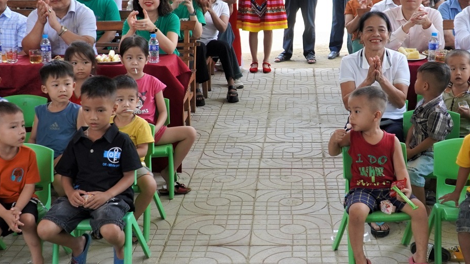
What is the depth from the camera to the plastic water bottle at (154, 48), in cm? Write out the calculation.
Edges: (153, 32), (153, 63)
Actual size across the view: about 22.1 cm
Size in pixels = 63 - 32 = 31 px
Focal length: about 770 px
Distance = focal length * actual size / size in pixels = 770 * 22.1 / 31 = 548.9 cm
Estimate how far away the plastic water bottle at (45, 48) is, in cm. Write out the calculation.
Edges: (45, 33), (46, 63)
Actual size across the view: about 20.7 cm
Size in pixels = sqrt((46 - 45)^2 + (63 - 33)^2) = 30 px
Distance = focal length * actual size / size in pixels = 770 * 20.7 / 30 = 531.3 cm
